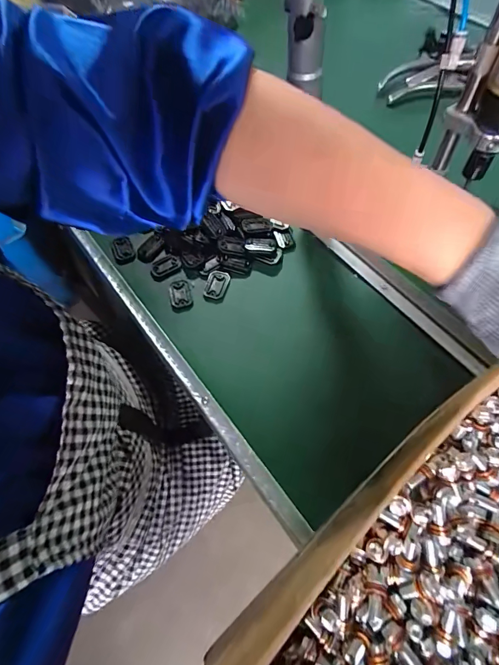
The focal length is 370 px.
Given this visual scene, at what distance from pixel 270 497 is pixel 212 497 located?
193 millimetres

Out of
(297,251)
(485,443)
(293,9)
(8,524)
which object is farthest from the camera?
(297,251)

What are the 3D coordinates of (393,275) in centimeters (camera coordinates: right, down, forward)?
(18.5, -7.4, 47.0)

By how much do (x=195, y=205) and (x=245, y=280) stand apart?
256mm

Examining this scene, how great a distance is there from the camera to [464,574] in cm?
27.0

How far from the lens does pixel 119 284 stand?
19.24 inches

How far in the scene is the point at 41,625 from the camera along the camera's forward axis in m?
0.208

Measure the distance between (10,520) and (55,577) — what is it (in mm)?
56

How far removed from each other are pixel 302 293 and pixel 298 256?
0.055 metres

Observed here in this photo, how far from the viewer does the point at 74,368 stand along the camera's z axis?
0.805 feet

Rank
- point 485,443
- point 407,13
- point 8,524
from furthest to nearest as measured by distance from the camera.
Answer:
point 407,13, point 485,443, point 8,524

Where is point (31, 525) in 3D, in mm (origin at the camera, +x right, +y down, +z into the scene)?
(-123, 109, 207)

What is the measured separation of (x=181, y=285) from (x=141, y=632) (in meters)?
0.929

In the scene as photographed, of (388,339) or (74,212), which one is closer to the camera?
(74,212)

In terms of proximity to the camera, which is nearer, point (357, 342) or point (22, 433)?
point (22, 433)

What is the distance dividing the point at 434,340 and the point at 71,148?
40.6 centimetres

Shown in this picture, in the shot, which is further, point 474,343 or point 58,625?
point 474,343

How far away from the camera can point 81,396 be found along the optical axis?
0.256m

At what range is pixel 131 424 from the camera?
16.97 inches

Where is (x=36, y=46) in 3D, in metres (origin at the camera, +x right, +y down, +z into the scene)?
(-0.103, -0.138, 0.179)

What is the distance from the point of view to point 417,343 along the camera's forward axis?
437 mm

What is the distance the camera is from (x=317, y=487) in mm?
476

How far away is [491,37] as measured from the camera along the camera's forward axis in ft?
0.821
